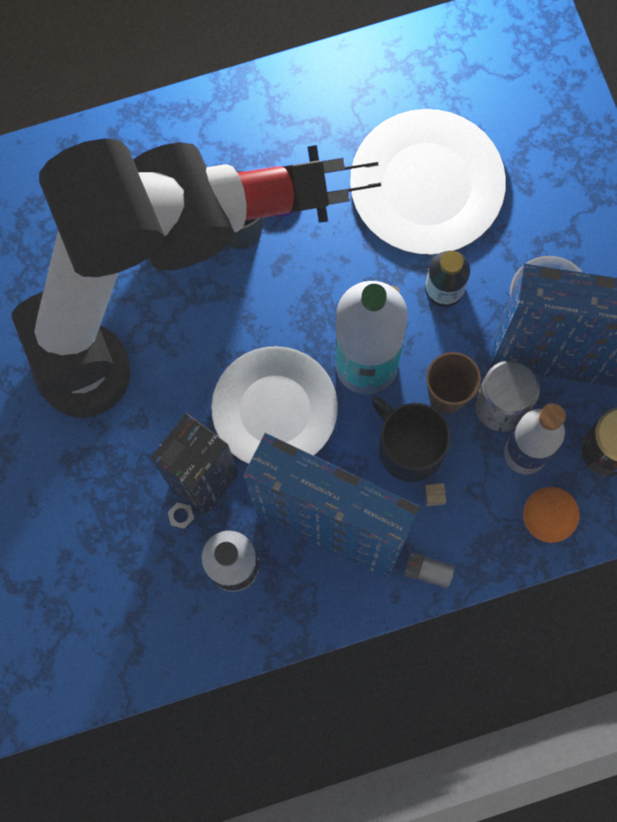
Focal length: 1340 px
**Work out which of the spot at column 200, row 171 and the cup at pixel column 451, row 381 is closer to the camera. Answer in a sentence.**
When the spot at column 200, row 171 and the cup at pixel column 451, row 381 are compared by distance to the camera, the closer is the spot at column 200, row 171.

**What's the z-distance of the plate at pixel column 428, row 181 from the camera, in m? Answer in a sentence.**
The scene depth at the plate at pixel column 428, row 181 is 1.94 m.

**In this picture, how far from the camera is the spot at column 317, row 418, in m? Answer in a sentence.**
The camera is separated from the spot at column 317, row 418 by 1.85 m.

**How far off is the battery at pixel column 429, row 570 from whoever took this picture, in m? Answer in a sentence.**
The range from the camera to the battery at pixel column 429, row 570 is 1.78 m.

